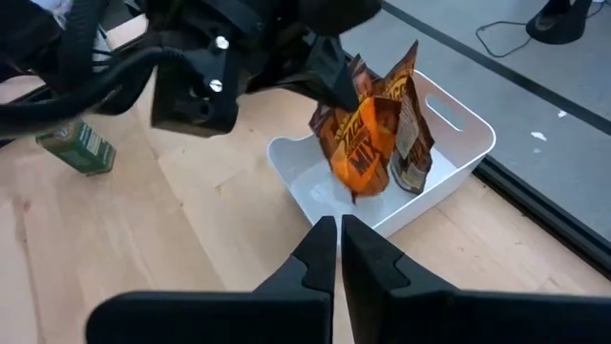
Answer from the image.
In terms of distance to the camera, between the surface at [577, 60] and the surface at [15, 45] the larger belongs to the surface at [577, 60].
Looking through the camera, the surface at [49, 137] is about 0.370 metres away.
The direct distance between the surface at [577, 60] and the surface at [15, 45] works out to 2.051 metres.
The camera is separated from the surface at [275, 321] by 0.036 metres.
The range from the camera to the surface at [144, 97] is 0.514 metres.
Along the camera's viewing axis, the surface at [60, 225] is 0.403 metres out.
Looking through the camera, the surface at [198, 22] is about 0.149 metres away.
